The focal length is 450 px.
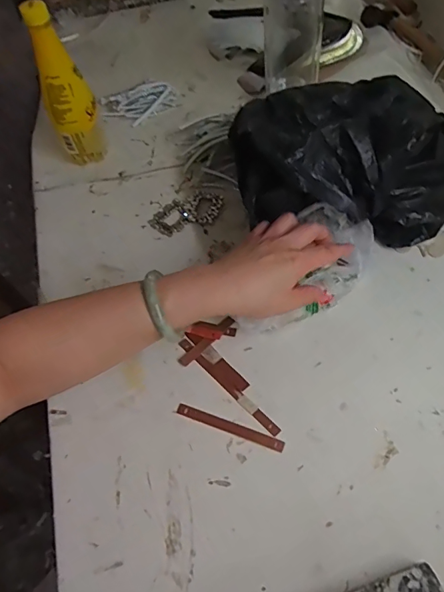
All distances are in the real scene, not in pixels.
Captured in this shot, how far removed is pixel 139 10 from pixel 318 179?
2.311 feet

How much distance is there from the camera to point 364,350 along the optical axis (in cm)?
47.4

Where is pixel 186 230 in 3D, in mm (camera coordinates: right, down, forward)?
(-45, -85, 582)

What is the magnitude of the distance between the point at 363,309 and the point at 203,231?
222 millimetres

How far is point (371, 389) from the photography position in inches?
17.83

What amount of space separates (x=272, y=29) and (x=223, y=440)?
0.551 m

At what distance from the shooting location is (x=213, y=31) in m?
0.863

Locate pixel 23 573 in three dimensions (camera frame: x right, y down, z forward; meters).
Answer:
(-0.438, 0.612, 1.038)

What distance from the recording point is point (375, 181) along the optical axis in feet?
1.542

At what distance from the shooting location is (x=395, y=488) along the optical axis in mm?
403

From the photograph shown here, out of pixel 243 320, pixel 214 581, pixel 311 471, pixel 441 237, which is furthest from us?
pixel 441 237

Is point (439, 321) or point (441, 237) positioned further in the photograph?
point (441, 237)

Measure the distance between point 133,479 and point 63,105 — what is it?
18.06 inches

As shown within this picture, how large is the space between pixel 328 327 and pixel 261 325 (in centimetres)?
7.8

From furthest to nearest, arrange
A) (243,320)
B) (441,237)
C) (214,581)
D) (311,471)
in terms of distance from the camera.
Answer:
(441,237)
(243,320)
(311,471)
(214,581)

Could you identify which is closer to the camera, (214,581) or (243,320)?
(214,581)

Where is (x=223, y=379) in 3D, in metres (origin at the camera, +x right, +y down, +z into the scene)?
(0.001, 0.085, 0.472)

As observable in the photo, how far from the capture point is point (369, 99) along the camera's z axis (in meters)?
0.581

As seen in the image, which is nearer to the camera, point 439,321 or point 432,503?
point 432,503

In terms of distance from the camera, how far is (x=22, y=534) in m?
1.066

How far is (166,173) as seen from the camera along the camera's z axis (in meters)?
0.646

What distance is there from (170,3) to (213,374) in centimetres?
85.9

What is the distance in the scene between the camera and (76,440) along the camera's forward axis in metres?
0.450
